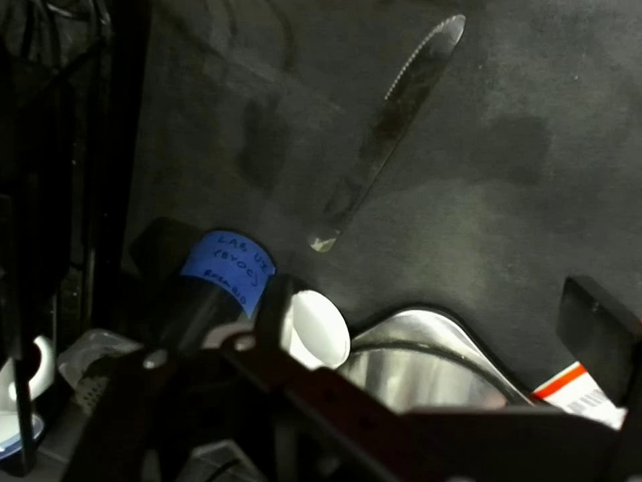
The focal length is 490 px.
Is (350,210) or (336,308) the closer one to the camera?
(350,210)

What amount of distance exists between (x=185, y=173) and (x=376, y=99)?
0.449 feet

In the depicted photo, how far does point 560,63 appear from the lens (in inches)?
8.53

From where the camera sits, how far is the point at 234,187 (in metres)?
0.314

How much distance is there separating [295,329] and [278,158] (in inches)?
4.24

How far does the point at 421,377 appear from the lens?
0.314 m

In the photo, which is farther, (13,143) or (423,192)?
(423,192)

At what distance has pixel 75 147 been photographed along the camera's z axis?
0.870ft

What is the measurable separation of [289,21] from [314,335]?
192 mm

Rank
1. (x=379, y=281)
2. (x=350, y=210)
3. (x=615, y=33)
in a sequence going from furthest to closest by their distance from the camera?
(x=379, y=281), (x=350, y=210), (x=615, y=33)

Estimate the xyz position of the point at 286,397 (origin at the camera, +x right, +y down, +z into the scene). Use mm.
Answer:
(-6, 29, 89)

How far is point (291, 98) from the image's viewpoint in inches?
10.47

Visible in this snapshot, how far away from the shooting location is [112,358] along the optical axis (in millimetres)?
245

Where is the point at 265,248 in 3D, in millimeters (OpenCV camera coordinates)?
(-38, 5, 337)

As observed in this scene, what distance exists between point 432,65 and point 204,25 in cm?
11.9

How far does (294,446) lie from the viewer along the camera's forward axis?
0.095m

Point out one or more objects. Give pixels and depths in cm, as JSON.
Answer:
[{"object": "white cylindrical cup", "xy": [319, 329], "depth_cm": 33.4}, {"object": "black cylindrical container", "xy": [203, 301], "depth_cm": 28.8}, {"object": "hand-lettered blue label", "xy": [233, 267], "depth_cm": 31.0}, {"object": "serrated silver metal knife", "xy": [386, 138], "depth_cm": 26.3}]

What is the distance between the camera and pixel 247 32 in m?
0.252
